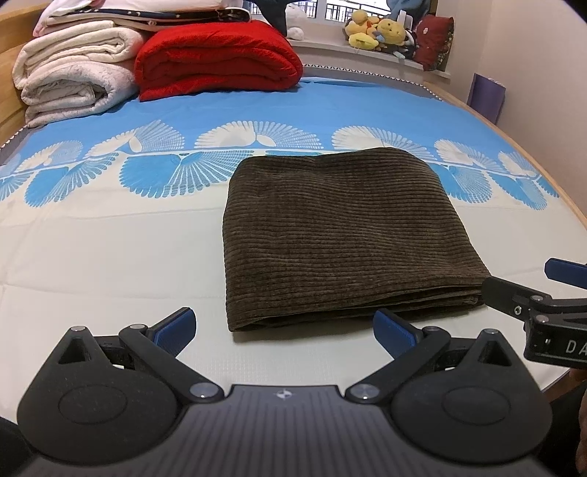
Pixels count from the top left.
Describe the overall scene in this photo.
A folded dark brown ribbed garment lies on a bed covered with a white and blue patterned sheet. Folded blankets are stacked at the far left, and plush toys sit on a ledge by a window at the back. Black gripper parts with blue pads reach in from the bottom and right edges.

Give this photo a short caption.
Robot grippers beside folded clothing on a bed

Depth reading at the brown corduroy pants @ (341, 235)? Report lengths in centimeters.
29.7 centimeters.

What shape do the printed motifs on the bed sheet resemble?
Open fans or half-circles

